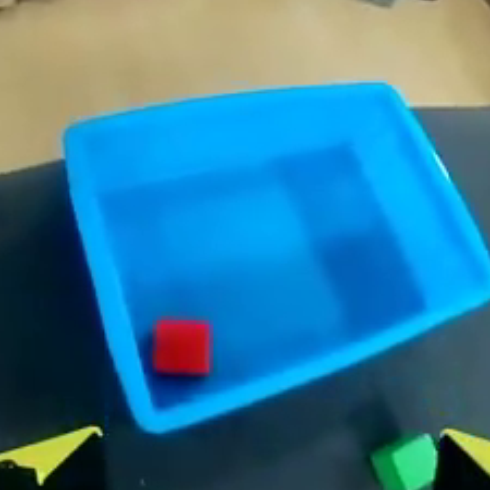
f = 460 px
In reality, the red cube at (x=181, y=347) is 3.1 centimeters wide.
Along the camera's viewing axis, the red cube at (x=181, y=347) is 23.6 centimeters out.
